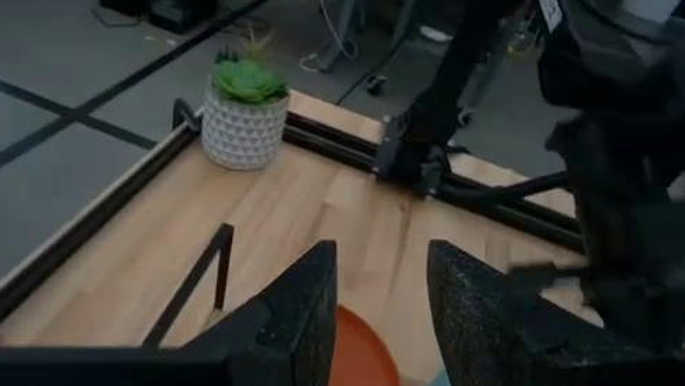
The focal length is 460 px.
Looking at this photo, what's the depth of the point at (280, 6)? approx. 3826 millimeters
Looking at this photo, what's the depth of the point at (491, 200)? approx. 811 millimeters
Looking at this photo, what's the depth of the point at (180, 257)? approx. 600 millimeters
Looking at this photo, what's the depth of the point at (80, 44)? approx. 2663 millimeters
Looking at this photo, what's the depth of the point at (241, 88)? approx. 676 millimeters
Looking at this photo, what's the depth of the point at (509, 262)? approx. 753 millimeters
